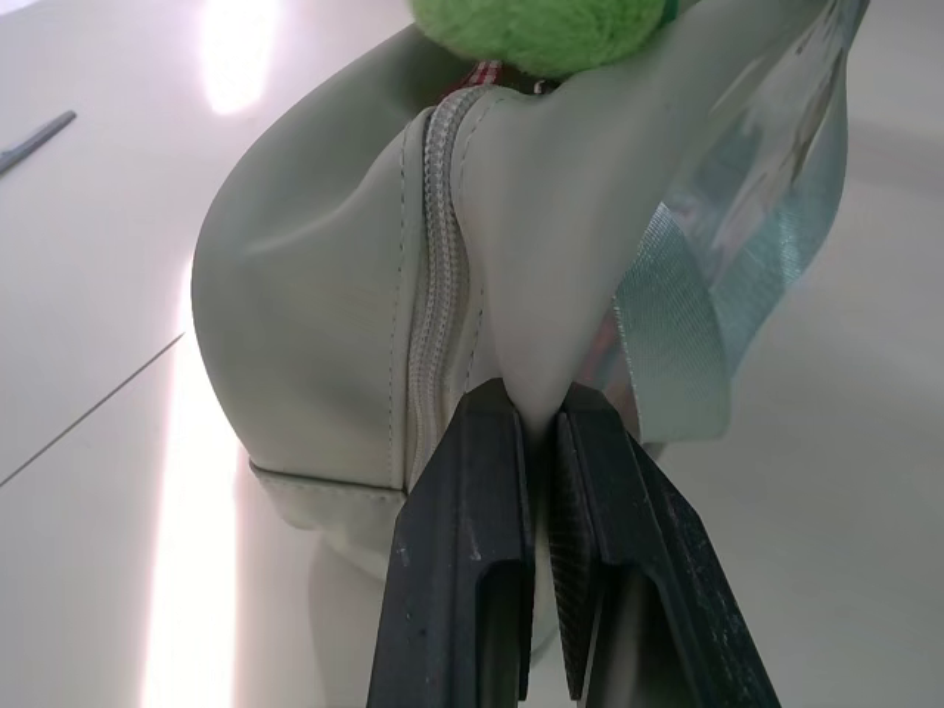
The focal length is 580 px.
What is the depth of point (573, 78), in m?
0.096
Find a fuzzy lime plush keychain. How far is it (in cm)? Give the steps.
Position in the image: (549, 37)
Edge pixels: (432, 39), (648, 39)
Apparent size = 648 - 432 = 216 px
Actual size ≈ 3.6 cm
Depth = focal length * actual size / apparent size = 580 * 3.6 / 216 = 9.7 cm
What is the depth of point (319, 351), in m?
0.111
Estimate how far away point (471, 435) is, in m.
0.079
